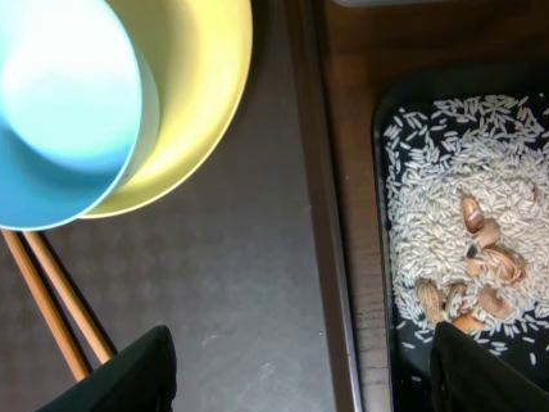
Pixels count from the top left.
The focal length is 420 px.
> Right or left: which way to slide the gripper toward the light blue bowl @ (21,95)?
Easy: left.
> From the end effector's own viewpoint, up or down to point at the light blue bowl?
I'd say up.
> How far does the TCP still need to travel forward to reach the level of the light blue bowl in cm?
Approx. 16.6 cm.
